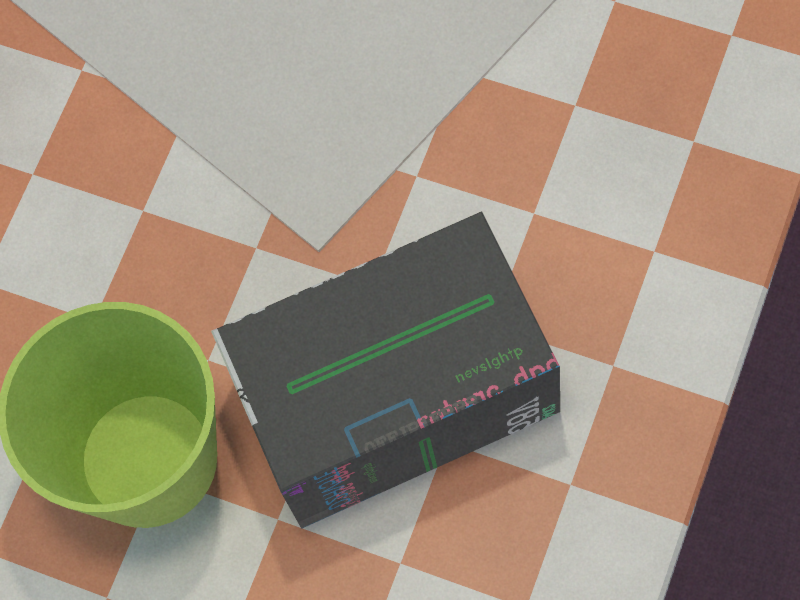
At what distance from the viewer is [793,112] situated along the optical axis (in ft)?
2.797

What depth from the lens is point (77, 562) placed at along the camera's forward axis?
0.810 m

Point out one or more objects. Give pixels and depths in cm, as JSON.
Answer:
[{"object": "box", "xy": [391, 369], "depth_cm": 76.0}]

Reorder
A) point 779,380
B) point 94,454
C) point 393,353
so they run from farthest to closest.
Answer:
point 779,380 → point 94,454 → point 393,353

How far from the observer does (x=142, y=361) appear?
80.0 centimetres

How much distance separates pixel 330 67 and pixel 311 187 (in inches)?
2.33

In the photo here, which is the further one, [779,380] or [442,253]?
[779,380]

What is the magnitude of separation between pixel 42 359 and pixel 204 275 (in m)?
0.104

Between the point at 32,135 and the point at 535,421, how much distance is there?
10.43 inches

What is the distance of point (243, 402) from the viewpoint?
2.497 feet

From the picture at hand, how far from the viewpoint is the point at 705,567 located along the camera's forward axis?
1.401 meters

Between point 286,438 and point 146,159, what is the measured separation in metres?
0.179

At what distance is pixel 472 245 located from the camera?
2.544ft

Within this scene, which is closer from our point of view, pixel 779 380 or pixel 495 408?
pixel 495 408

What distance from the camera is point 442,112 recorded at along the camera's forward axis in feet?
2.833

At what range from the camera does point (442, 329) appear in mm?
764

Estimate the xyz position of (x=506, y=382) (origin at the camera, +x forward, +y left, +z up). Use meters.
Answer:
(0.755, -0.041, -0.032)

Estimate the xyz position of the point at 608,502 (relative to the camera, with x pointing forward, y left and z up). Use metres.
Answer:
(0.800, -0.086, -0.083)
